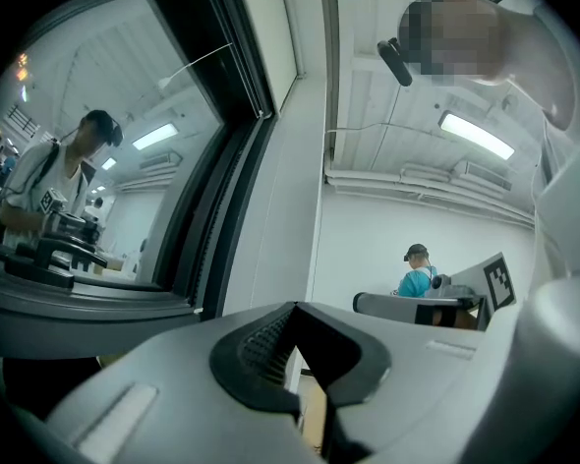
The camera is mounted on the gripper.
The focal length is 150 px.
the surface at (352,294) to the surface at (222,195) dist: 193.1 centimetres.
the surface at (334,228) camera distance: 206.4 centimetres.
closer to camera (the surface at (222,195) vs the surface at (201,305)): The surface at (201,305).
